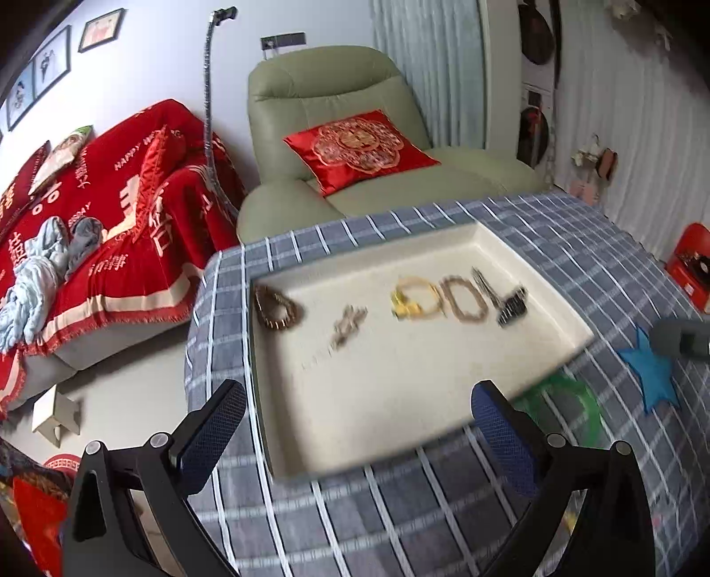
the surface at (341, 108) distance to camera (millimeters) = 926
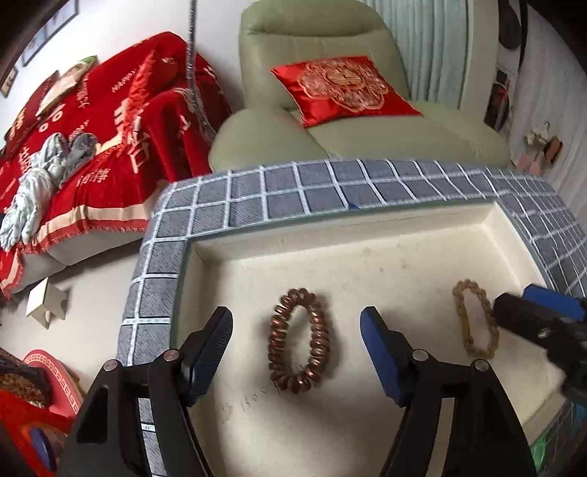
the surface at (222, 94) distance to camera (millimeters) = 988
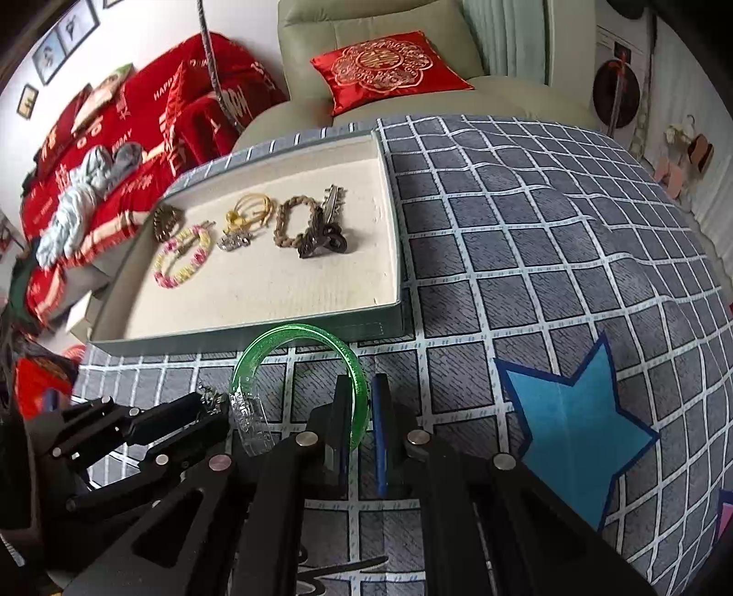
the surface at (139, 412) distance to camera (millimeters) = 120
